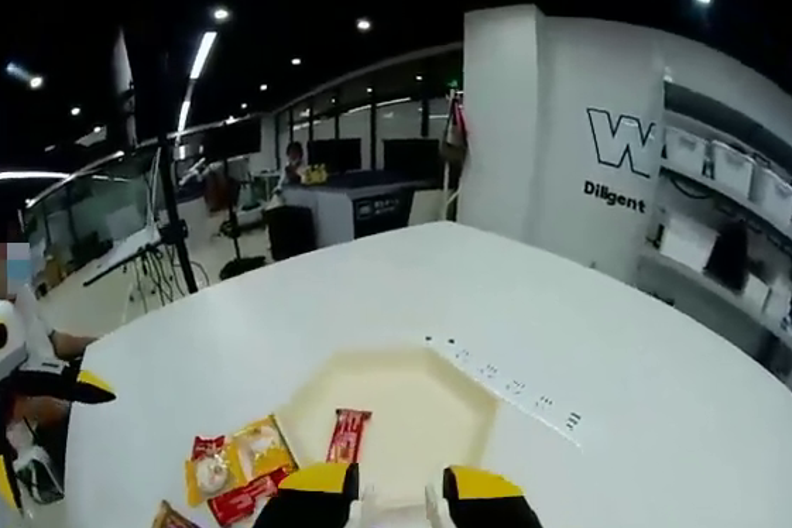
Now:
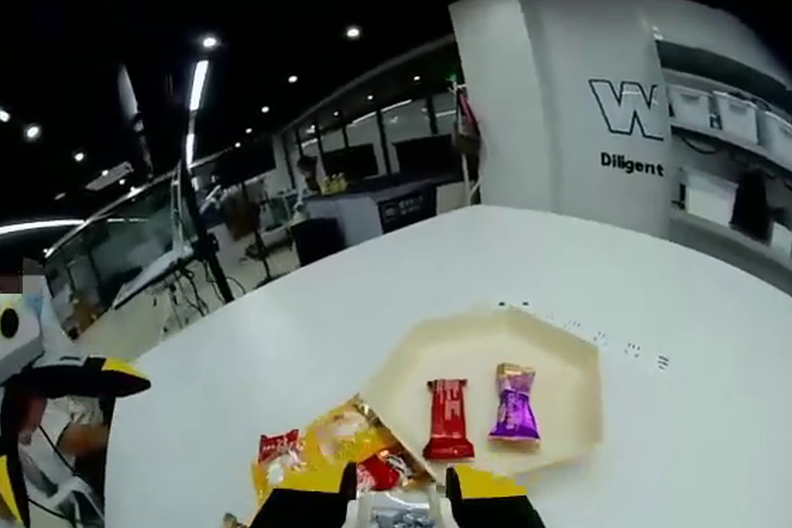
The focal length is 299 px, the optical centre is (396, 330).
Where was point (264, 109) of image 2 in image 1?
[262, 87]
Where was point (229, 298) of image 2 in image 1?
[191, 286]
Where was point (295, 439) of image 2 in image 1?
[221, 445]
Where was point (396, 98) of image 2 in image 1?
[394, 94]
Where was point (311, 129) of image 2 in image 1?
[305, 112]
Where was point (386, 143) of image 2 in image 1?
[375, 138]
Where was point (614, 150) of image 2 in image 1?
[599, 180]
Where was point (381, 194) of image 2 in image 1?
[359, 191]
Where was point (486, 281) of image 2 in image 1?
[422, 311]
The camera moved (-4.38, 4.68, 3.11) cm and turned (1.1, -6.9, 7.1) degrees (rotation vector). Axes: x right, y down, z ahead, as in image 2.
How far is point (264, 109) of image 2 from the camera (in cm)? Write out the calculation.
In image 1: (262, 87)
Lens distortion: too large to triangulate
Depth by eye ≈ 375.7 cm
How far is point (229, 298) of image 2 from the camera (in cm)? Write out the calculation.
In image 1: (191, 286)
Lens distortion: too large to triangulate
Depth by eye ≈ 87.6 cm
